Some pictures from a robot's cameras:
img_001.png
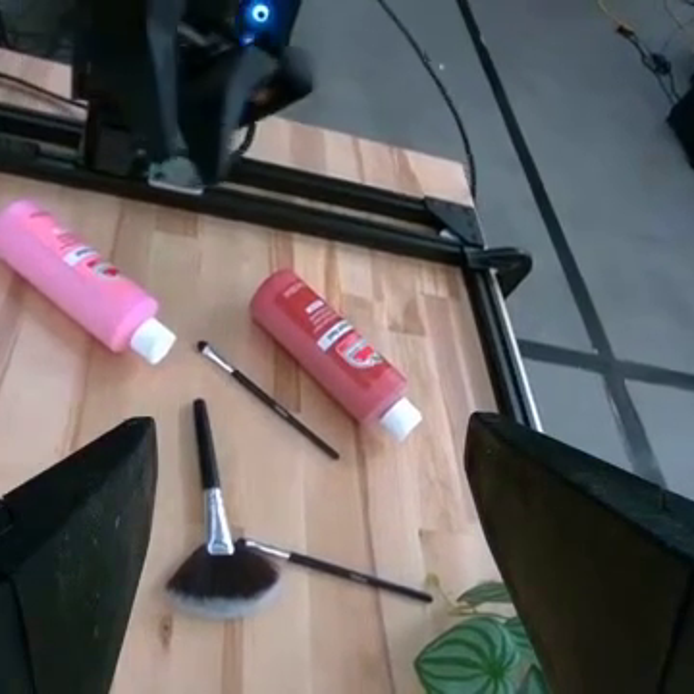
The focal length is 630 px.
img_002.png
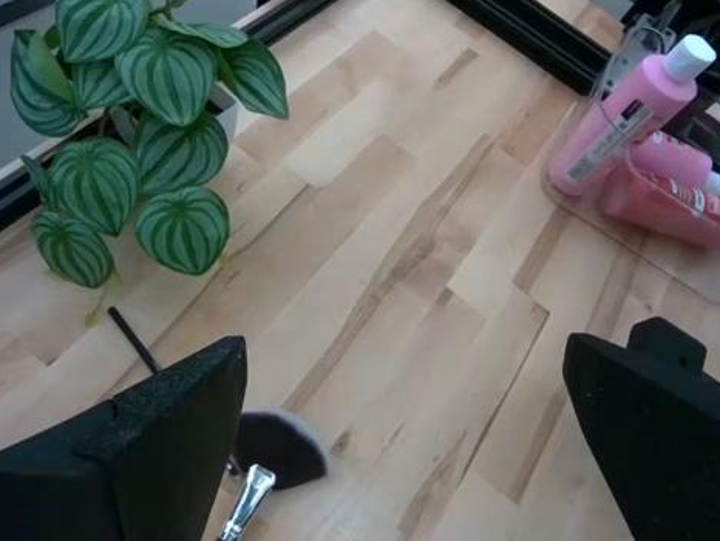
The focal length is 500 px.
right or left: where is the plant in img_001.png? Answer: right
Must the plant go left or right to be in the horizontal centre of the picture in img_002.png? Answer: right
